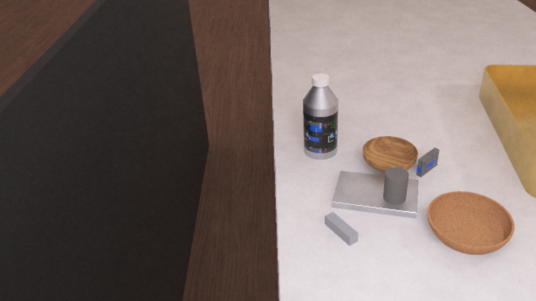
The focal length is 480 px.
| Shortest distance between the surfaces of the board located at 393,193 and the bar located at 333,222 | 2.9 centimetres |
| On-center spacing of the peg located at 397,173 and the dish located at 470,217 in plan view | 12.4 centimetres |
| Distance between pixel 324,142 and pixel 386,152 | 12.5 centimetres |
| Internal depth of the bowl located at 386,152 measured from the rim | 2.6 centimetres |
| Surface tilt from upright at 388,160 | 90° |
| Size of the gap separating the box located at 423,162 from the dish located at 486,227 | 7.9 centimetres |
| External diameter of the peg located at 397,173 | 3.8 centimetres |
